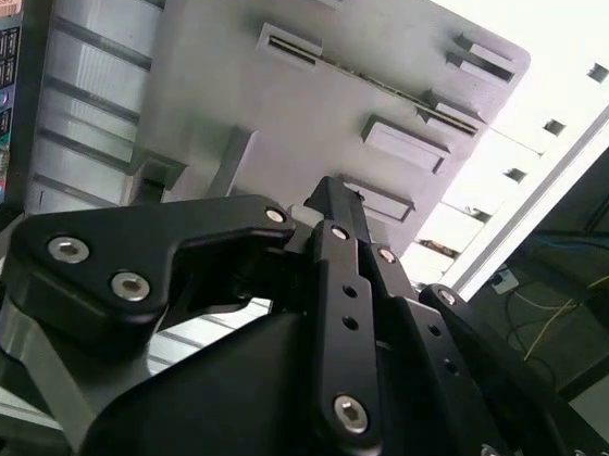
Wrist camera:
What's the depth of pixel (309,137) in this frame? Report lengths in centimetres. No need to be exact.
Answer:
29
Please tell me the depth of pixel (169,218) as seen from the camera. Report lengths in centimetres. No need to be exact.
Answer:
9
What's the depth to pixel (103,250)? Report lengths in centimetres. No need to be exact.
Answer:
8
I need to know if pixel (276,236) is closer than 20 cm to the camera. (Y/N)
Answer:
Y.
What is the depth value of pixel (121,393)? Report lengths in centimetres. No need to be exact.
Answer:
7
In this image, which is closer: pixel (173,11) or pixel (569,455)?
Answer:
pixel (569,455)
